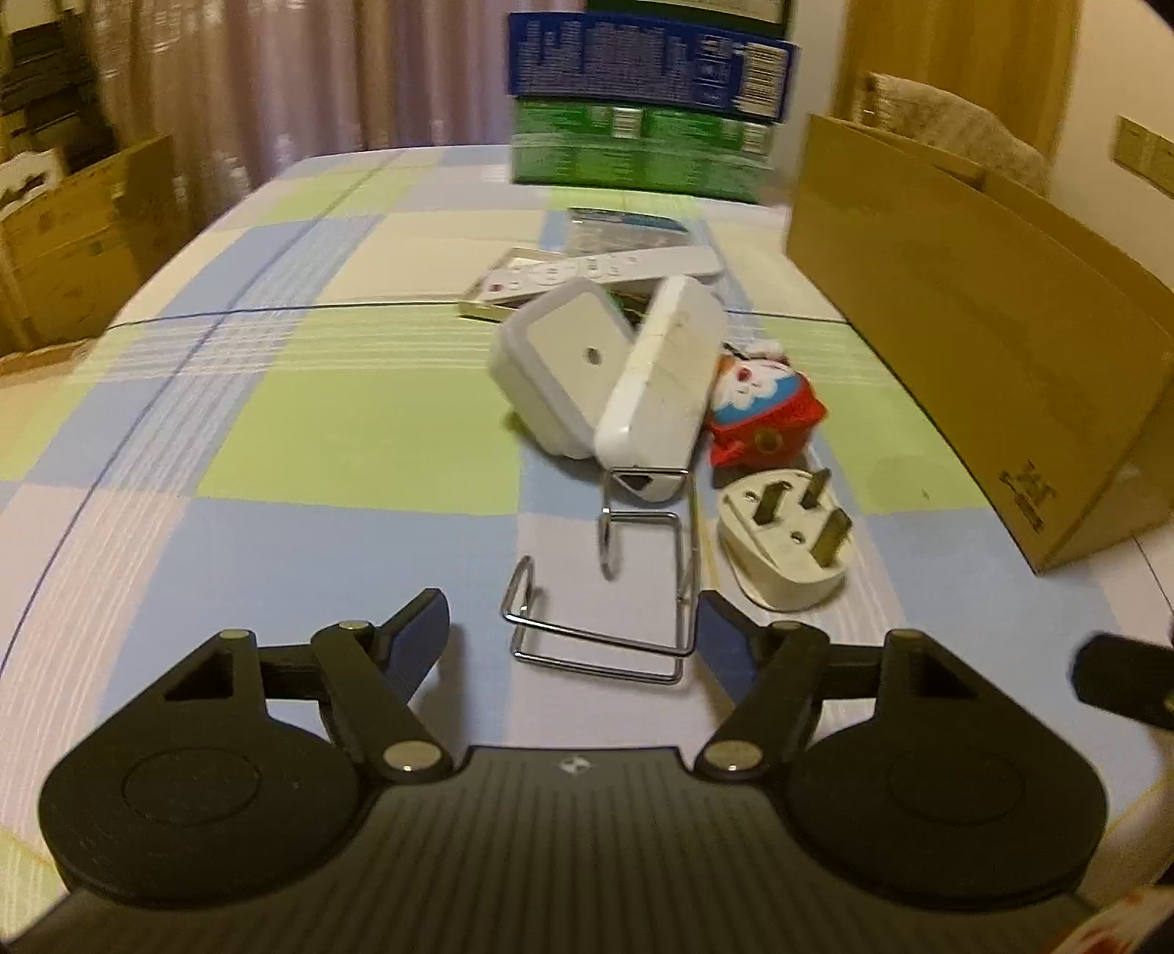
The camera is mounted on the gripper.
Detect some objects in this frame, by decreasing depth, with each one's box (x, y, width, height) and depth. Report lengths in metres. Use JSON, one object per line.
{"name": "green box", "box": [511, 133, 259, 70], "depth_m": 0.483}
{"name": "green box", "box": [514, 99, 260, 57], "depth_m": 0.456}
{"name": "blue box", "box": [507, 12, 291, 110], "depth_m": 0.406}
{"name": "white remote control", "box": [476, 245, 247, 59], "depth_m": 0.311}
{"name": "white plastic device", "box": [488, 279, 147, 180], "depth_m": 0.207}
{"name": "white plastic device", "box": [594, 275, 134, 226], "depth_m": 0.205}
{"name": "red toy figurine", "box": [707, 345, 119, 125], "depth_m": 0.200}
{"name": "metal wire stand", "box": [500, 467, 199, 218], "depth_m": 0.178}
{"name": "white plastic device", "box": [718, 470, 136, 141], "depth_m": 0.178}

